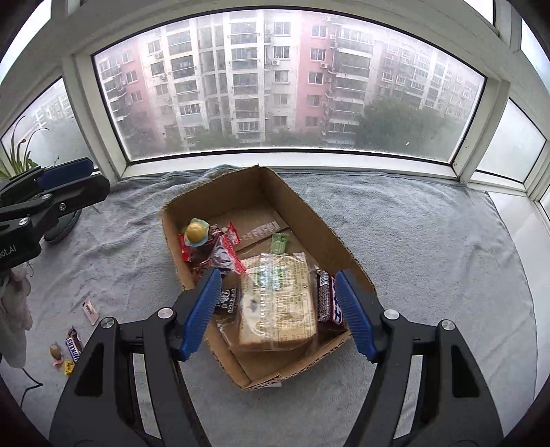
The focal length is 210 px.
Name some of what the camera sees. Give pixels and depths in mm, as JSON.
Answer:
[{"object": "yellow-topped candy", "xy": [195, 232], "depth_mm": 247}, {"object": "sandwich pack", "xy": [278, 303], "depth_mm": 200}, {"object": "cardboard box", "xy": [275, 193], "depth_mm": 315}]

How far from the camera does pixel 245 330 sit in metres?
0.18

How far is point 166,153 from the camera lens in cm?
39.7

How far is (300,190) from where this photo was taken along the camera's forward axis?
14.47 inches

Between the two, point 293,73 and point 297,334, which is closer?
point 297,334

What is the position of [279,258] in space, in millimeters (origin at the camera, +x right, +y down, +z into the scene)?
(4, 47, 237)

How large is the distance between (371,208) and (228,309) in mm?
279

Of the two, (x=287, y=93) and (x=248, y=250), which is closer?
(x=248, y=250)

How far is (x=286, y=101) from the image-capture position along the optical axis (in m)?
0.33

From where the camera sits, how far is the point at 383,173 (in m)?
0.40

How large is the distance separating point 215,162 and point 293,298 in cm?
30.2

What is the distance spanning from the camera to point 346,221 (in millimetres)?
323

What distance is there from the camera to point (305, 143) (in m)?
0.40

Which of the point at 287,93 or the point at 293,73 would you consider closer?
the point at 293,73

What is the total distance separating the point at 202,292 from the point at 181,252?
0.592ft

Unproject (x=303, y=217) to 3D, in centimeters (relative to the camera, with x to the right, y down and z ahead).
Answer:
(3.6, 0.1, 27.4)

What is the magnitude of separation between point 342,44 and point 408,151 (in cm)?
28.5

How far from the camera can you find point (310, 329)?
184 millimetres
